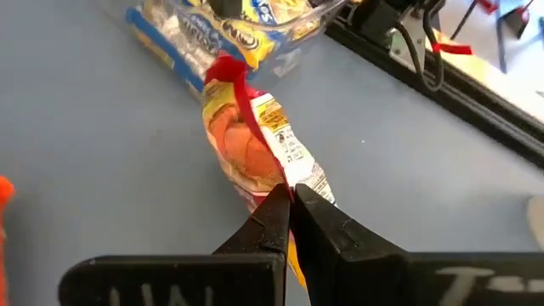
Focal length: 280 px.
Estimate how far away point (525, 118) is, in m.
0.38
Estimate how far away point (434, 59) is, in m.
0.35
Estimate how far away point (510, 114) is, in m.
0.38
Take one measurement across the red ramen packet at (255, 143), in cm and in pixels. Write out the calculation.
True size ≈ 3.5 cm
Edges: (221, 166), (288, 122)
Size in pixels = sqrt((288 - 221)^2 + (166 - 122)^2) = 80 px
